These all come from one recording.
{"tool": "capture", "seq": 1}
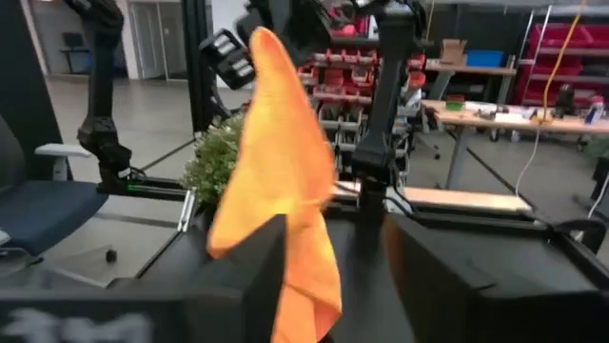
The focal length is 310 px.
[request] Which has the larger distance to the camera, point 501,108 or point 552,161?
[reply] Point 552,161.
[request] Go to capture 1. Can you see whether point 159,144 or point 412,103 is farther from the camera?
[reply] Point 159,144 is the farther one.
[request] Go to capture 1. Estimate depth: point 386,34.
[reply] Point 386,34 sits about 1.9 ft away.
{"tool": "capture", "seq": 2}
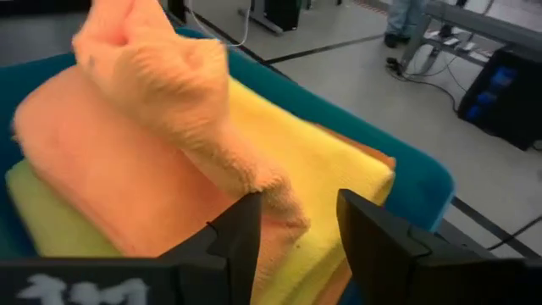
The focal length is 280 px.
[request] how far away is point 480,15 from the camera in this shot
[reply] Around 6.0 ft.
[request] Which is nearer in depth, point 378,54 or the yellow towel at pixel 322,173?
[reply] Looks like the yellow towel at pixel 322,173.
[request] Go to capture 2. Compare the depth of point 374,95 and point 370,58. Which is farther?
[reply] Point 370,58, it's more distant.
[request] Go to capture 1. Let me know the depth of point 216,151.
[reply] About 1.5 ft from the camera.
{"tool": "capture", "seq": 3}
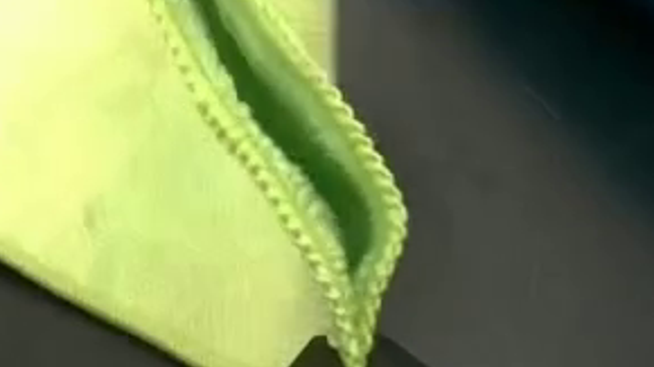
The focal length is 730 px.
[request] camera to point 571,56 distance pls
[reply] 0.7 ft or so.
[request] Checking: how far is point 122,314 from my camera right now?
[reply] Roughly 0.6 ft from the viewpoint.
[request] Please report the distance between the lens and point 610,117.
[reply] It's roughly 0.7 ft from the lens.
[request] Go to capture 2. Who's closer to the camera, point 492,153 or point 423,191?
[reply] The closer one is point 423,191.
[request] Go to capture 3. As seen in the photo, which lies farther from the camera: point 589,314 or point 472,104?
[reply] Point 472,104 is the more distant one.
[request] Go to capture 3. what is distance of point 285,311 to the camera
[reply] Somewhere near 0.6 ft.
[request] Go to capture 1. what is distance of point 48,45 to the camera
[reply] Maybe 14.4 ft.
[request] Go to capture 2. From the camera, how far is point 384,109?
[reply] About 6.2 ft from the camera.
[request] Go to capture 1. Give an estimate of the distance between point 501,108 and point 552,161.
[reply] 5.9 ft or so.
